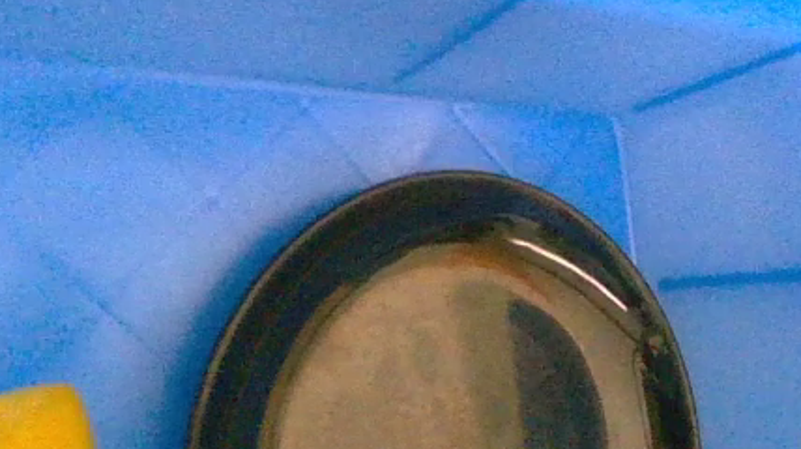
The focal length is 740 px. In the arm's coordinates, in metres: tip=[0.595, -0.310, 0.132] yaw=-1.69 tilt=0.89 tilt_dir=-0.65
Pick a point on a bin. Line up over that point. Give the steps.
Bin: at (154, 15)
Spot straight below the gripper: (248, 396)
Error right in the image ≈ -0.031 m
Error up in the image ≈ 0.076 m
Image right, in the arm's axes = (cos(yaw), sin(yaw)) = (cos(-1.69), sin(-1.69)) = (-0.119, -0.993)
Image up, in the arm's axes = (-sin(yaw), cos(yaw)) = (0.993, -0.119)
Move = error right * image right + error up * image up = -0.031 * (-0.119, -0.993) + 0.076 * (0.993, -0.119) = (0.079, 0.022) m
New position = tip + move = (0.595, -0.310) + (0.079, 0.022) = (0.674, -0.288) m
Length of the move = sqrt(0.079^2 + 0.022^2) = 0.082 m
Lined up to begin with (within 0.02 m)? 0.082 >= 0.02, so no
